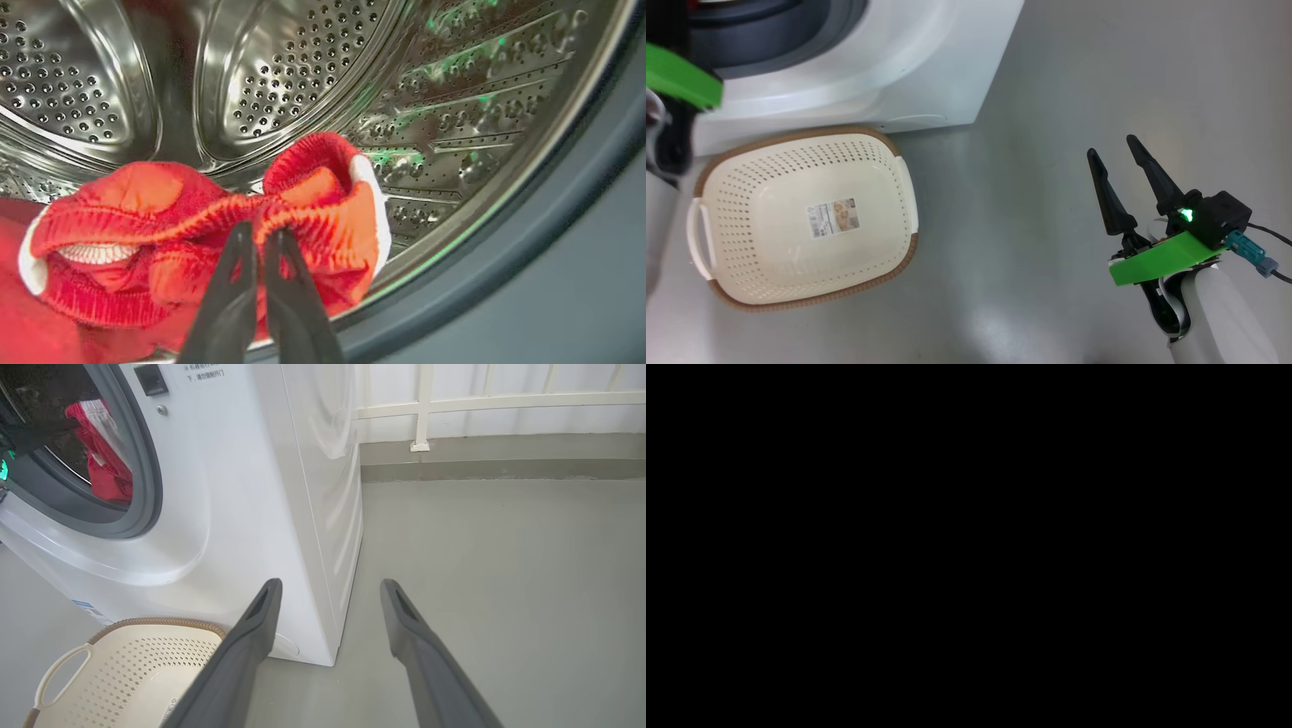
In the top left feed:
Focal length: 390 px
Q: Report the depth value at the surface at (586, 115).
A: 16 centimeters
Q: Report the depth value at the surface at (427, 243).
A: 20 centimeters
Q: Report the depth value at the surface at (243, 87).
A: 40 centimeters
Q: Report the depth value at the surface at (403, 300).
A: 20 centimeters
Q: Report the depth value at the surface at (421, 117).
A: 37 centimeters
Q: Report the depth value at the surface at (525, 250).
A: 17 centimeters
